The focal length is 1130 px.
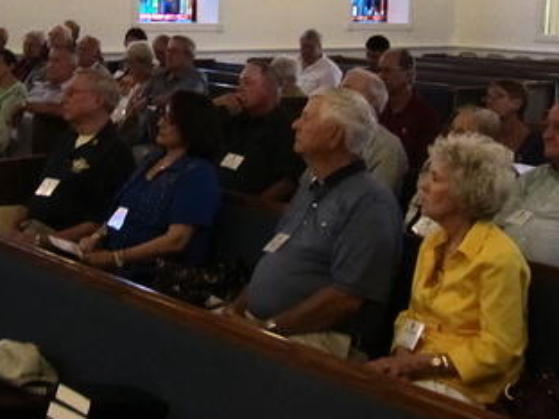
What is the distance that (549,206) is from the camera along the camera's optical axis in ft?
10.6

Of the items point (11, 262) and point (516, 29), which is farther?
point (516, 29)

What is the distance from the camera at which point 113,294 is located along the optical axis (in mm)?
2564

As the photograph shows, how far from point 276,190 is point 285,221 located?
4.43 ft

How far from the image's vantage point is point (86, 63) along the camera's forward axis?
7904 millimetres

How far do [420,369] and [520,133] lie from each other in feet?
8.63

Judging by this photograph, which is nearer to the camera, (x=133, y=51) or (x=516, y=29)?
(x=133, y=51)

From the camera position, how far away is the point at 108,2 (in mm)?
10182

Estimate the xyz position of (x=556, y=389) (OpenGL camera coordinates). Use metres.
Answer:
(0.59, -0.38, -2.48)

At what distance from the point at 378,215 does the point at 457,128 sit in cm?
105

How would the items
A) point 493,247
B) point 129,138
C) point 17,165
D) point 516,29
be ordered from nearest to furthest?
point 493,247 < point 17,165 < point 129,138 < point 516,29

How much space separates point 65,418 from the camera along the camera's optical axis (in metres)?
2.36

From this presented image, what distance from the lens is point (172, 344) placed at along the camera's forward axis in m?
2.36

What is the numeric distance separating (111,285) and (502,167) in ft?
3.09

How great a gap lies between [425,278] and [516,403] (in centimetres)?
38

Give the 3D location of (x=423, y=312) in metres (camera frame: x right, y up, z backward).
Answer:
(0.34, -0.24, -2.67)

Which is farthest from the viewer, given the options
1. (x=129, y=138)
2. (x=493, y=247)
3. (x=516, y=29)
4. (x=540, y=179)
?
(x=516, y=29)

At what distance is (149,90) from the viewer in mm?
6326

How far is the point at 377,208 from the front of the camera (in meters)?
2.90

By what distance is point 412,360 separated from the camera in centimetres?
253

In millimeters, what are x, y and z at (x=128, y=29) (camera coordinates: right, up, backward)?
(-1403, 1666, -10358)

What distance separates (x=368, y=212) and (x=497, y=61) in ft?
26.4

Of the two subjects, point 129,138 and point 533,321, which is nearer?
point 533,321
